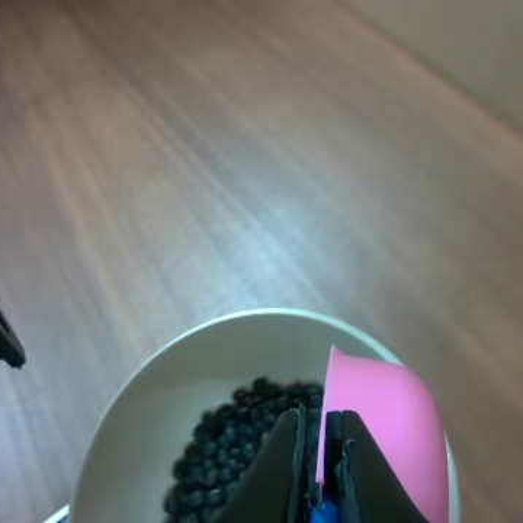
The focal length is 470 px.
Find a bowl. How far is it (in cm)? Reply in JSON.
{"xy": [266, 342], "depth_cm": 26.0}
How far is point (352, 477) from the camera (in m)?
0.066
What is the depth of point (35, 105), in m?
0.520
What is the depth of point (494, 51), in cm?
40.3
